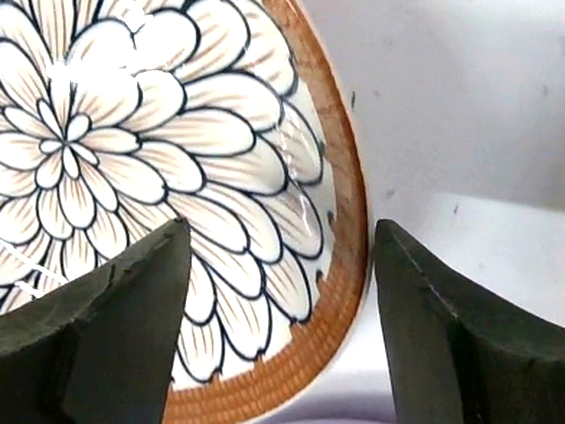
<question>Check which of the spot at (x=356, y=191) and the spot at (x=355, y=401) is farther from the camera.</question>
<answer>the spot at (x=355, y=401)</answer>
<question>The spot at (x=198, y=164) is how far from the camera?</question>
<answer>17 cm</answer>
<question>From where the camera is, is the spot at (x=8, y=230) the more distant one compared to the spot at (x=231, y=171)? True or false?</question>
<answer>true</answer>
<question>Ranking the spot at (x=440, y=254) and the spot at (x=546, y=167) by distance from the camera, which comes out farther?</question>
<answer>the spot at (x=440, y=254)</answer>
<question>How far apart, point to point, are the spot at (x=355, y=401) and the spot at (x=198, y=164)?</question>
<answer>11 cm</answer>
